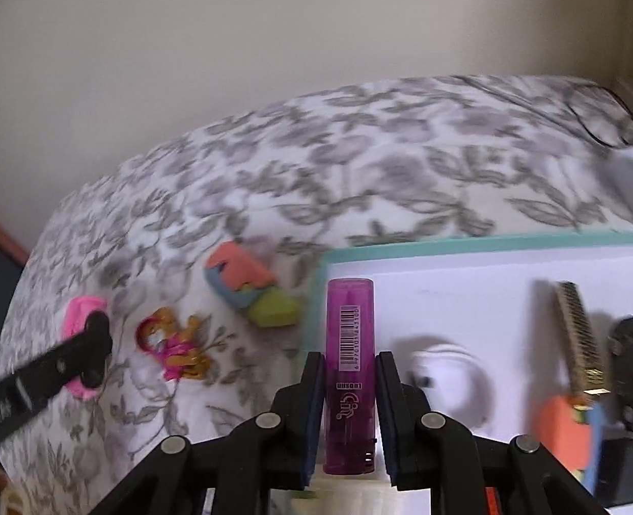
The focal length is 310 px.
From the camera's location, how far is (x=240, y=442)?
6.9 cm

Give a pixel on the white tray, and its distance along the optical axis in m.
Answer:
(493, 246), 0.185 m

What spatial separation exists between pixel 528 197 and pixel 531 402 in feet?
0.555

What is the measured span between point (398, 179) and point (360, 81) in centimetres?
25.0

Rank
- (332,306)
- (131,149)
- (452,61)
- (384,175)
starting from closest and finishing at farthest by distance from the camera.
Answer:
(332,306)
(384,175)
(452,61)
(131,149)

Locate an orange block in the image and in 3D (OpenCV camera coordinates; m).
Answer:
(562, 435), at (0.128, 0.093, 0.107)

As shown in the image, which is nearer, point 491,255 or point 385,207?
point 491,255

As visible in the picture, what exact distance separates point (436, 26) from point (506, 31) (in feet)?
0.360

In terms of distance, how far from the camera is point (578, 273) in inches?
6.68

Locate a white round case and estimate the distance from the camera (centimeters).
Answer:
(458, 384), 16.4 centimeters

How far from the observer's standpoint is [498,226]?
21.7cm

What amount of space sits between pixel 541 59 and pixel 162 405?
0.658m

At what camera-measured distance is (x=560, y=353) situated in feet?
0.489

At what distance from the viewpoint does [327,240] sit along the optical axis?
0.262 meters

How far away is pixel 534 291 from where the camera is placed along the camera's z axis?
0.177 m

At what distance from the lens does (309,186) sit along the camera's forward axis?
0.307 meters

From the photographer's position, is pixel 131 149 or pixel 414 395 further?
pixel 131 149

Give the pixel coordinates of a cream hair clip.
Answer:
(356,506)

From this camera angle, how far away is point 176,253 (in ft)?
1.063

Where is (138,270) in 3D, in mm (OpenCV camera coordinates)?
(-216, 12, 337)

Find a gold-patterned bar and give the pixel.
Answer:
(580,338)

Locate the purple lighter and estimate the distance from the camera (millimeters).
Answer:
[349,374], 112 millimeters

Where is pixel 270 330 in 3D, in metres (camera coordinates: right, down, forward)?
(-0.036, 0.055, 0.234)
